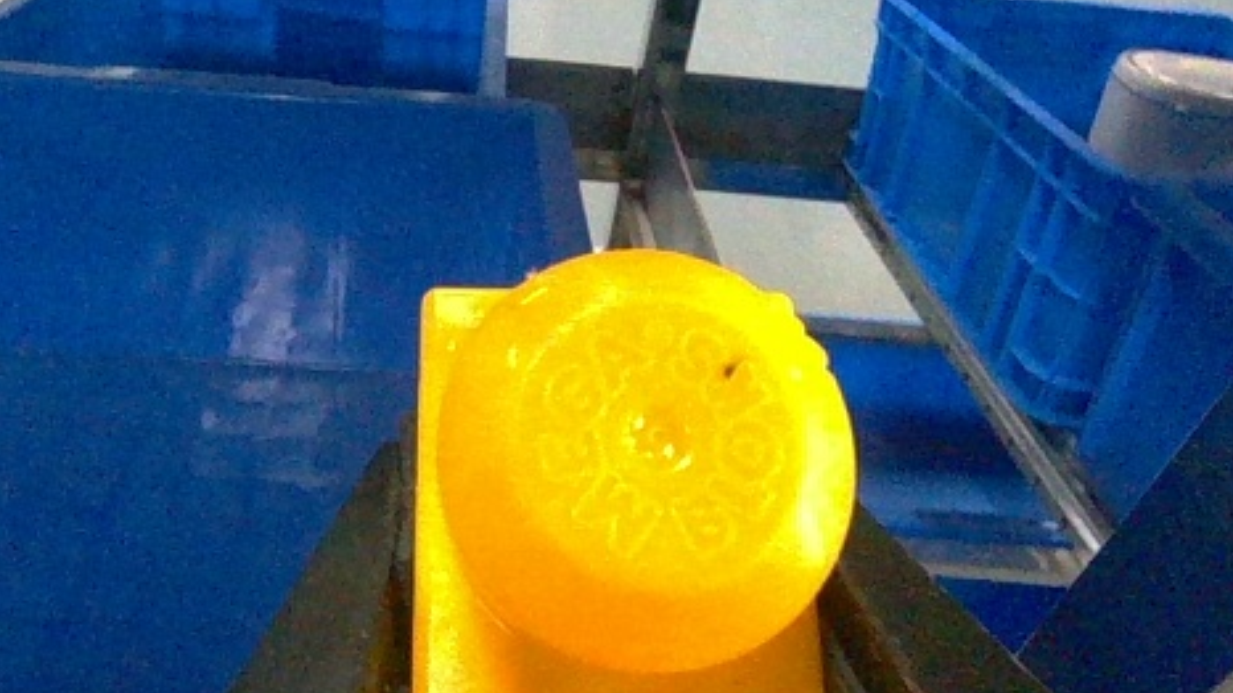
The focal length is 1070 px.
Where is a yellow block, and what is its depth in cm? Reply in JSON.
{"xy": [636, 461], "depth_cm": 6.6}
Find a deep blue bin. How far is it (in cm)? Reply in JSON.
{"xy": [14, 366], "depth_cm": 59.6}
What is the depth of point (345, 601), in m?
0.073
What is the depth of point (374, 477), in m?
0.085
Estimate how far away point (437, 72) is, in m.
0.987
